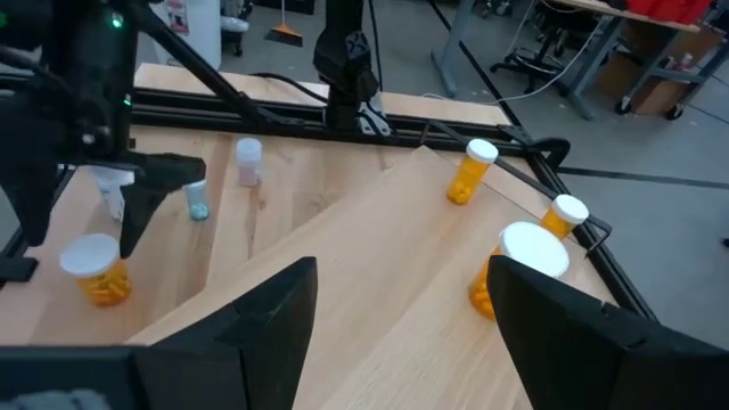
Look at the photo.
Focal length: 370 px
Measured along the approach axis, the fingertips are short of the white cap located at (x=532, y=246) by 119 mm.
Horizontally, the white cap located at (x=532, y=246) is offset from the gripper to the right.
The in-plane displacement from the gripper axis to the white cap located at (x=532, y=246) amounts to 98 mm to the right and 52 mm down.
